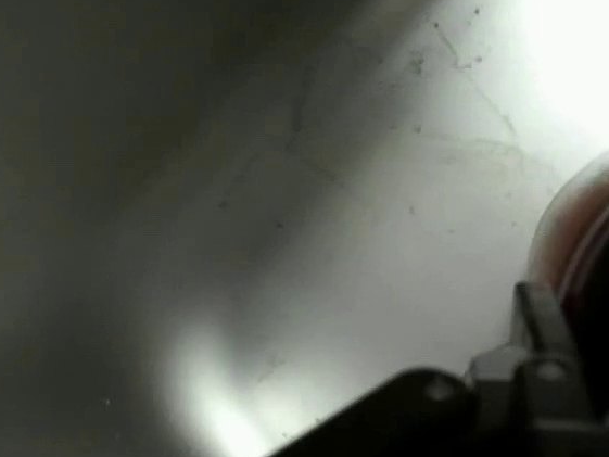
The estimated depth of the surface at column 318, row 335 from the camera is 302 mm.
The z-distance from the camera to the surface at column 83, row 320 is 287 mm.
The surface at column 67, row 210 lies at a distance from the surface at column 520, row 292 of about 168 mm.
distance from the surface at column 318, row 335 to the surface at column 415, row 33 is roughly 118 mm
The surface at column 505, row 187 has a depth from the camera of 281 mm.
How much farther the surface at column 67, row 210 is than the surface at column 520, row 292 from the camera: 115 mm.
